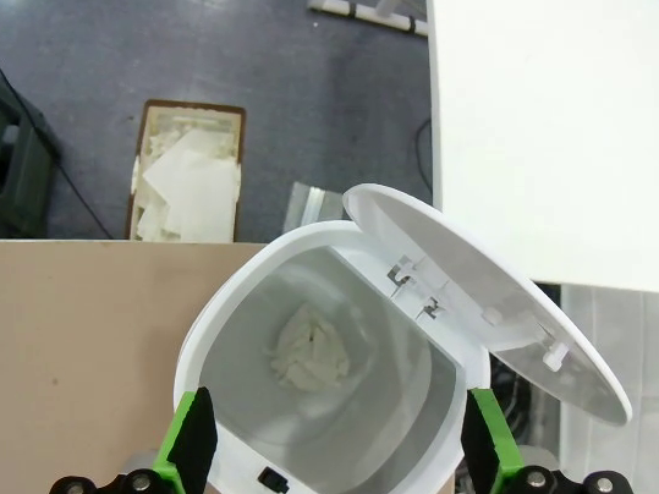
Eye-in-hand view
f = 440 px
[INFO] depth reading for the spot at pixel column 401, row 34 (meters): 1.468
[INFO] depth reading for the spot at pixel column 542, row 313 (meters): 0.087
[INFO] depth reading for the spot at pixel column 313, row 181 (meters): 1.271
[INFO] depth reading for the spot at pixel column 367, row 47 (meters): 1.411
